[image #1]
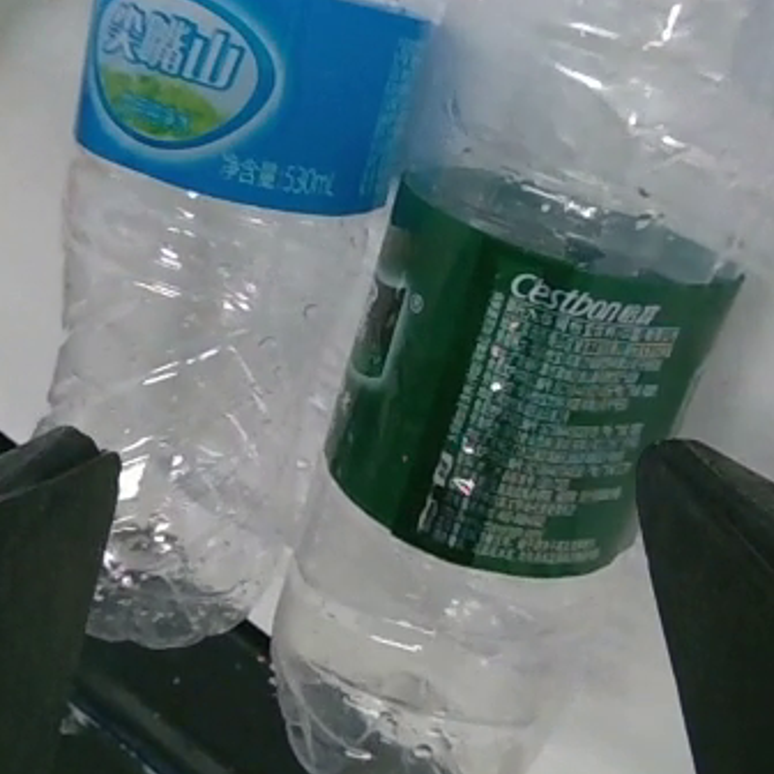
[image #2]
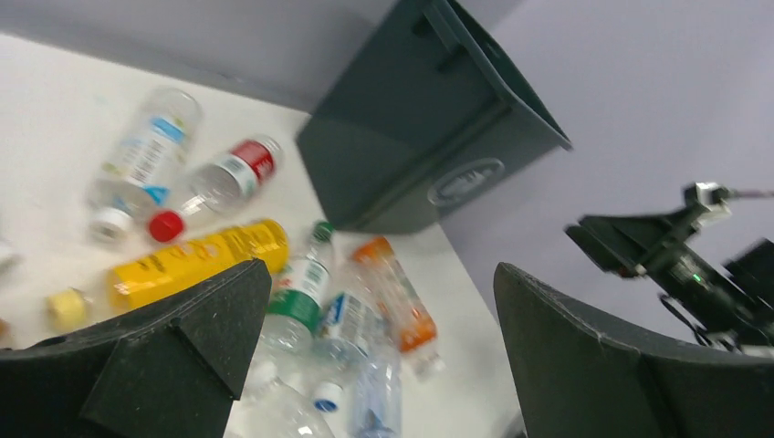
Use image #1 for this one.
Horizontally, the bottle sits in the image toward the right.
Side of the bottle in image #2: left.
